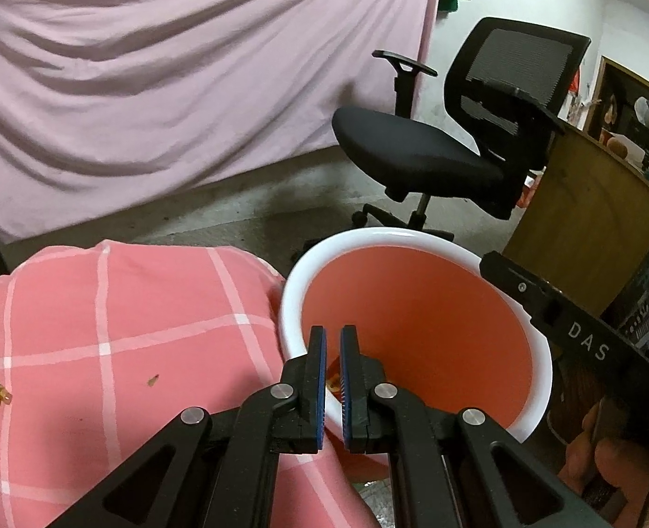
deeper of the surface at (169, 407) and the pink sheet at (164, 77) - the pink sheet at (164, 77)
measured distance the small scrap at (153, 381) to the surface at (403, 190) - 499 mm
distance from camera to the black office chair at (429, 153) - 539 mm
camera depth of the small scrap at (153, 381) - 147 mm
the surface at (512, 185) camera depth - 484 mm
